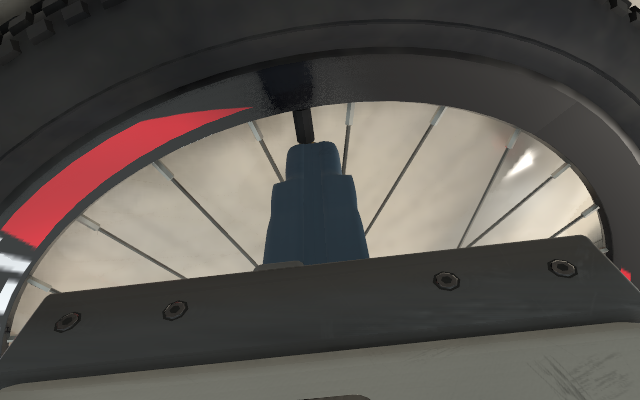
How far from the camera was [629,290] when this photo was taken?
0.064 m

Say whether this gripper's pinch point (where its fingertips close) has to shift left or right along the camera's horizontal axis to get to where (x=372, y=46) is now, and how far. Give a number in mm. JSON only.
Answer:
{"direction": "right", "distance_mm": 22}

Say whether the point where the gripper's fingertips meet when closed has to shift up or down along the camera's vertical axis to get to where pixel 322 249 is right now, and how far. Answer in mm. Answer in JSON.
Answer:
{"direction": "down", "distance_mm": 28}

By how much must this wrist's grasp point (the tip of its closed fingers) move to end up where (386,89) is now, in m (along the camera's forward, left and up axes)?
(0.002, -0.031, 0.032)

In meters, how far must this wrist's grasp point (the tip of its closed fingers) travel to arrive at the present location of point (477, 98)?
0.081

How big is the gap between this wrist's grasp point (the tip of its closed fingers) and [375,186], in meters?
0.118

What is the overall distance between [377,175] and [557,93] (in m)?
0.117

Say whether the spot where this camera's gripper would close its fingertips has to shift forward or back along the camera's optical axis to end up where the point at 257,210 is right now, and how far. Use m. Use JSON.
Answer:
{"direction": "forward", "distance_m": 0.095}

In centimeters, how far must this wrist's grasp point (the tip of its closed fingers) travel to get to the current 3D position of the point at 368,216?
14.1

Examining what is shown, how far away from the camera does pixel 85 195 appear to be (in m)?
0.165

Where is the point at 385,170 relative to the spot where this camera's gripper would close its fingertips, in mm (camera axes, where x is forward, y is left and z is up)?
(101, -47, 5)

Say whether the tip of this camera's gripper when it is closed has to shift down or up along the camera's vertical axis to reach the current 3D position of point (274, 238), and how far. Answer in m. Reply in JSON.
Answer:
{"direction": "down", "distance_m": 0.026}

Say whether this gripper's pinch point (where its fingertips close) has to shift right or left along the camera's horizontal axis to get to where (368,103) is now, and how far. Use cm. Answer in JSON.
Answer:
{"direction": "right", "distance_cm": 3.0}

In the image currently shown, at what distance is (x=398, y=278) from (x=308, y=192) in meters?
0.059

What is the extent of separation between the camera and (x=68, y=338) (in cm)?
7.0

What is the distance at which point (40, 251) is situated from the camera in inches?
6.93

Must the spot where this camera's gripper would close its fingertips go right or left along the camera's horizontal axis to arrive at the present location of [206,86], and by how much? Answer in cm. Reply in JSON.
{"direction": "left", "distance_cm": 4.0}

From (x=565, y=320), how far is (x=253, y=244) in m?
0.238

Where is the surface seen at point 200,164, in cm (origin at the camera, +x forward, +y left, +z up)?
(22.0, 6.8, 2.0)

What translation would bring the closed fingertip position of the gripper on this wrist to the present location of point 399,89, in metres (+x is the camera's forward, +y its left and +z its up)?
(0.003, -0.036, 0.032)
